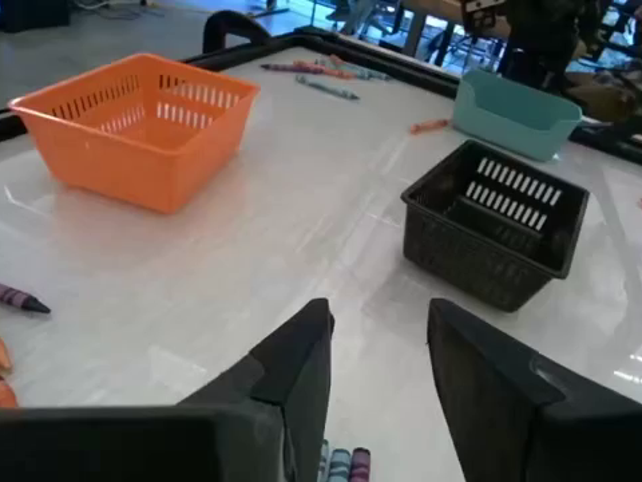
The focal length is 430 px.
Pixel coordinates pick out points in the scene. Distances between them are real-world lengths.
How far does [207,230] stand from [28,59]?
7.777 feet

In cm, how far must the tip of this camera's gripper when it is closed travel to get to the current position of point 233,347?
14.1

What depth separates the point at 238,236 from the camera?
30.8 centimetres

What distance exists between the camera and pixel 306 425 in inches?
2.84

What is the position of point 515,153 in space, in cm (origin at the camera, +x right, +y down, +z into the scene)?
(24.3, -10.9, 52.9)

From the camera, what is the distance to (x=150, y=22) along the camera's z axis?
9.939 ft

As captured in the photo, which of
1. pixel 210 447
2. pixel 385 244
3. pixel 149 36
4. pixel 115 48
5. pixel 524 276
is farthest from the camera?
pixel 149 36

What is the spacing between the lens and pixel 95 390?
0.650 ft

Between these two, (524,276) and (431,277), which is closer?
(524,276)

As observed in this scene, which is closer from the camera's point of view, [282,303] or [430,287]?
[282,303]

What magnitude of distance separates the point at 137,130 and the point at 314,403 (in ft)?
1.24

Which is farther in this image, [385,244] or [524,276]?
[385,244]

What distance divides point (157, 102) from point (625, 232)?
1.589ft

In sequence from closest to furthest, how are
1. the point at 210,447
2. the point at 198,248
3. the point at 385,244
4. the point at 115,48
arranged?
1. the point at 210,447
2. the point at 198,248
3. the point at 385,244
4. the point at 115,48

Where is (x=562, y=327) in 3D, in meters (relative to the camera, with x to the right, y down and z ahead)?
(0.169, 0.060, 0.294)

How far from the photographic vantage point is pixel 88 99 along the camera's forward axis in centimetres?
34.3

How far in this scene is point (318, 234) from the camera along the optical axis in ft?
1.07

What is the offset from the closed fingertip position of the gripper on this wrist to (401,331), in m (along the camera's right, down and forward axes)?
(0.035, 0.035, 0.154)

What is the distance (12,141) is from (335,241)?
270 mm

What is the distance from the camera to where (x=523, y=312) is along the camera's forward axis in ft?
0.98

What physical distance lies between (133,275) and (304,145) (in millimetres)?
240

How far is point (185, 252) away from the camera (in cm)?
28.4

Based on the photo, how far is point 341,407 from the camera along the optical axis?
8.38 inches

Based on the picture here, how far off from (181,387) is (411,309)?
147 millimetres

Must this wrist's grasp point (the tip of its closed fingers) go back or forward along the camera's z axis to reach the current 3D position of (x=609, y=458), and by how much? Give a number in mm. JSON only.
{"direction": "back", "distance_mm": 66}

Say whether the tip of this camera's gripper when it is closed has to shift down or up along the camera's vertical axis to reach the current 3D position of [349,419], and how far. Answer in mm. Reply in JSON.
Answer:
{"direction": "down", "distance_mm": 66}

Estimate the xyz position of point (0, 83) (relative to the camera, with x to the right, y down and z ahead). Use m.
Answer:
(-1.329, -0.653, 1.846)
